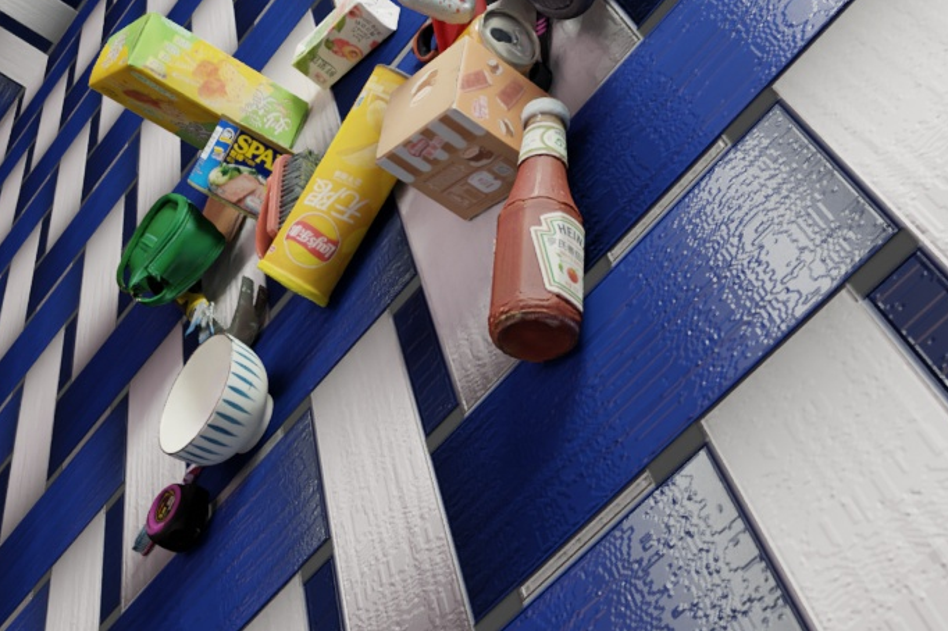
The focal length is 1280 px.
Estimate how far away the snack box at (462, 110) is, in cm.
97.0
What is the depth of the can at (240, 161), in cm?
133.8
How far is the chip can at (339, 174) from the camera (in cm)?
113.0
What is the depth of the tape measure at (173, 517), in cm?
111.5
